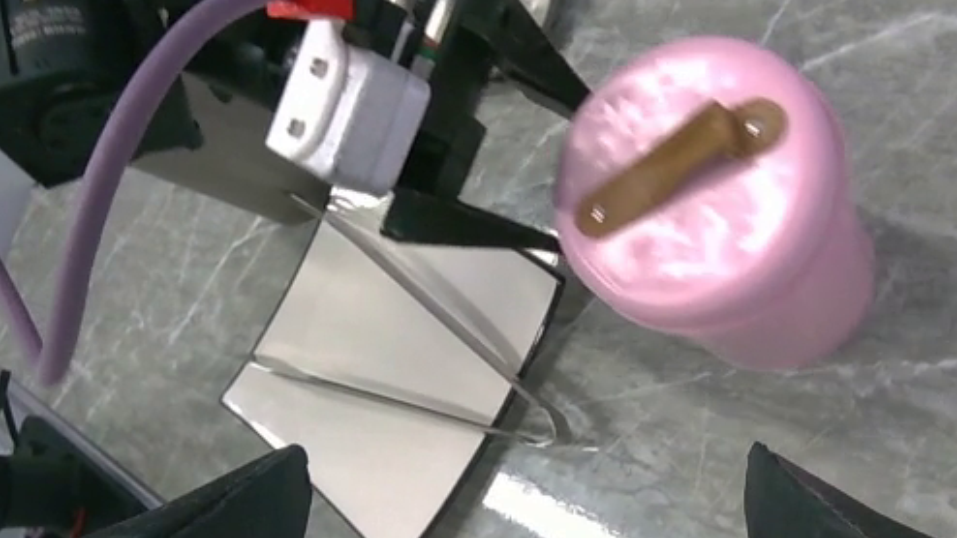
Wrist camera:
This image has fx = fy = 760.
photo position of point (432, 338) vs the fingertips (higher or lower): higher
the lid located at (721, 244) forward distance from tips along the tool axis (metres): 0.111
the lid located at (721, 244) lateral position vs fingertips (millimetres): right 61
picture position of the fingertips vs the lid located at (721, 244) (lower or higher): lower
